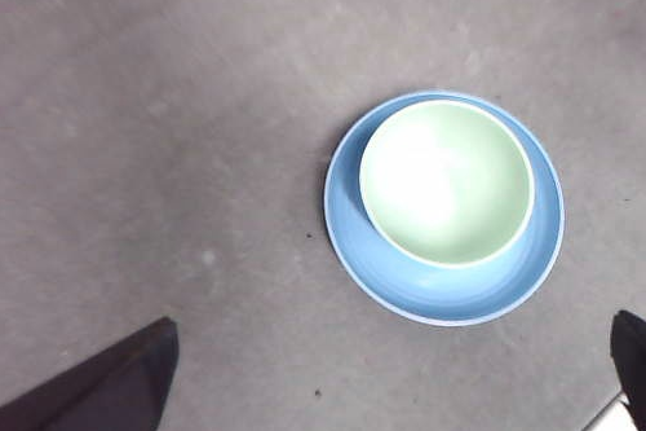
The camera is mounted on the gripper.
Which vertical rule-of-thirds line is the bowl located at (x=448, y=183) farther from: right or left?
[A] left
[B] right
A
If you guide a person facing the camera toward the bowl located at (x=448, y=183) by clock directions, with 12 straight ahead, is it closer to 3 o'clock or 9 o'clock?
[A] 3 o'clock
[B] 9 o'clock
B
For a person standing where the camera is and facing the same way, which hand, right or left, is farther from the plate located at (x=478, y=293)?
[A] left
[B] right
A
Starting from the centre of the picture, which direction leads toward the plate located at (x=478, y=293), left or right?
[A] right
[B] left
A
